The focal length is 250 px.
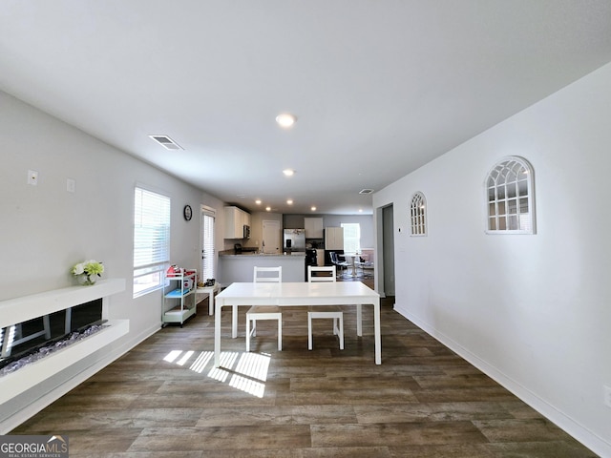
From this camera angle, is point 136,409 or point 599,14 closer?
point 599,14

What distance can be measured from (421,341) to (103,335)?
3486 millimetres

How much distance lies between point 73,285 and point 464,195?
3969 millimetres

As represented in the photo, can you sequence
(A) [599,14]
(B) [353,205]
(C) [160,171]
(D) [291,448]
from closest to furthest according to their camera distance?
1. (A) [599,14]
2. (D) [291,448]
3. (C) [160,171]
4. (B) [353,205]

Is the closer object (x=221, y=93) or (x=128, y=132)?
(x=221, y=93)

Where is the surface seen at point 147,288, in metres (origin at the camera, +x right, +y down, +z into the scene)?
(-2.18, 0.82, 3.42)

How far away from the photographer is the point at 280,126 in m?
2.25

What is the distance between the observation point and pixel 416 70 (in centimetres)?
151

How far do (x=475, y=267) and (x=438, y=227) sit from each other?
795mm

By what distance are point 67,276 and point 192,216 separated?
8.75 feet

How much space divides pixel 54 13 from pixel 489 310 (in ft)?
11.8

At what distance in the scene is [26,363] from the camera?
5.46 ft

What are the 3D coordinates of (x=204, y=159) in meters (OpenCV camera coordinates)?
(-1.30, -0.89, 3.20)

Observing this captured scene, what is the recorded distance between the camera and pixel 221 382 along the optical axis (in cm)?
231

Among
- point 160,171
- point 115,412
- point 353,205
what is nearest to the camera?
point 115,412

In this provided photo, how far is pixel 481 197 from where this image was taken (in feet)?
8.13

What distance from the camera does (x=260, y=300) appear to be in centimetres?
259

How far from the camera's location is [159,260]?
369 centimetres

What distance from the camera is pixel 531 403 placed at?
196 cm

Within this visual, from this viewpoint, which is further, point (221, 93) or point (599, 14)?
point (221, 93)

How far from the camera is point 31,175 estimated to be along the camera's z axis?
75.2 inches

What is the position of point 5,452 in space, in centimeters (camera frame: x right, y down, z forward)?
(-187, 139, 154)

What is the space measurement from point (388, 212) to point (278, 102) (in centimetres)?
452
